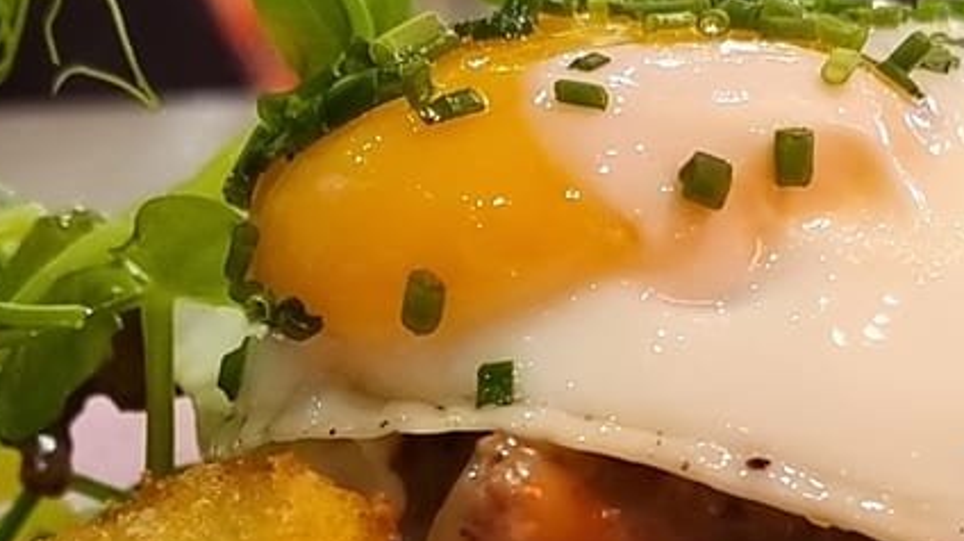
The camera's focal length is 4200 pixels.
Estimate the camera's range to the egg yolk. Use inches. Answer in JSON.
=> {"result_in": 13.8}
What is the distance between the camera and the fried egg, in inches? Answer in JSON.
=> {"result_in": 13.7}
depth of the spot at x=535, y=405
Use inches. Answer in JSON.
=> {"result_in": 13.6}
Not the pixel distance, the real one: how far is the fried egg at x=874, y=339 from the egg yolk at x=435, y=210, in inches? Answer in JSON.
=> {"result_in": 1.5}
